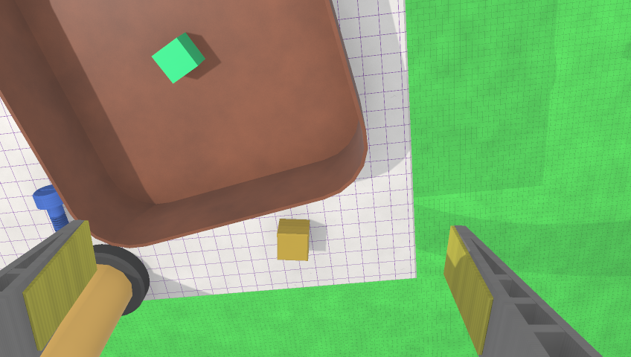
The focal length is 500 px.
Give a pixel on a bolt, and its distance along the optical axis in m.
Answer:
(52, 204), 0.508 m

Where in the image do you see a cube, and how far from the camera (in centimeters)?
(178, 57), 43.6 centimeters

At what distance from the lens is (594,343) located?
1.424m

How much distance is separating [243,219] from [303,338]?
108.7 centimetres

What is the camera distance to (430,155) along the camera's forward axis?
1188mm

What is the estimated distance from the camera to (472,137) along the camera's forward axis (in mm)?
1166

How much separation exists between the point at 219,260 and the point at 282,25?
0.271 metres

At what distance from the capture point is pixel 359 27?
452 mm

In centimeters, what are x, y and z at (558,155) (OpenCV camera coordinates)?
(57.4, -5.5, 117.9)

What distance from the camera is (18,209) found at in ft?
1.784

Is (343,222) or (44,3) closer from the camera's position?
(44,3)

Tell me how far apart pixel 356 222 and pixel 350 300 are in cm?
88.9

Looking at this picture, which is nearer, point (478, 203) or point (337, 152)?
point (337, 152)

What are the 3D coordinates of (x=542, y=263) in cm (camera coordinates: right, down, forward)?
(59.8, 22.4, 131.2)

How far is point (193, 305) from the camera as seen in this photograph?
1.401m

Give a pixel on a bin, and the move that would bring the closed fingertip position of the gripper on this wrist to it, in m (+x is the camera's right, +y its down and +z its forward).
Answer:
[192, 130], offset (-0.109, -0.068, 0.350)

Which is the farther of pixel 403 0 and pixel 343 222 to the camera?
pixel 343 222

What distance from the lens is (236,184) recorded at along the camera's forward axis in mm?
519

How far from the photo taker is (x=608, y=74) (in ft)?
3.590

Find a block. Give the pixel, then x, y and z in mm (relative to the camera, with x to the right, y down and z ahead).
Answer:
(293, 239), at (-23, 63, 513)

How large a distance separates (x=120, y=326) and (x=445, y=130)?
1.058 m
